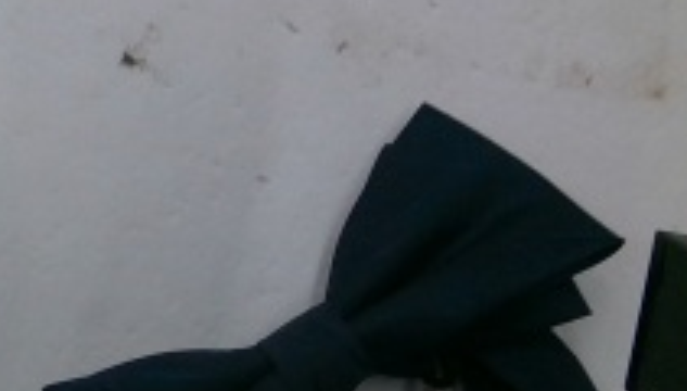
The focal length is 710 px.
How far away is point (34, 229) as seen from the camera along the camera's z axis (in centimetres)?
15.2

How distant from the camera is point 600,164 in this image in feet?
0.54

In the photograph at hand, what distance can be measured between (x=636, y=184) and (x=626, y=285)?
0.074ft

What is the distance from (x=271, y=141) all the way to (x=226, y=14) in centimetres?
3.5

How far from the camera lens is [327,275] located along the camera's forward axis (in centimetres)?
15.3

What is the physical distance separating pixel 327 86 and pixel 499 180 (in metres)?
0.04

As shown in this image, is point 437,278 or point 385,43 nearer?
point 437,278

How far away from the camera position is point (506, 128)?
0.547 ft

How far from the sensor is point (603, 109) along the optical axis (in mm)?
170

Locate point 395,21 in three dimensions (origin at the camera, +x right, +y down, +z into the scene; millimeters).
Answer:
(12, -41, 173)

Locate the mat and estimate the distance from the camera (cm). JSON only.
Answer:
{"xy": [271, 24], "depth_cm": 17.1}

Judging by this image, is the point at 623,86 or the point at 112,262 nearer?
the point at 112,262

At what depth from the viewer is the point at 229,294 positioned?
151mm

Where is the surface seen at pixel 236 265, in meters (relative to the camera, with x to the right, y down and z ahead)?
(-0.024, 0.015, 0.153)

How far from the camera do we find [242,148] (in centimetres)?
16.1

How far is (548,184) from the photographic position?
0.15 m

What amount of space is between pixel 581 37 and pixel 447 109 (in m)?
0.04
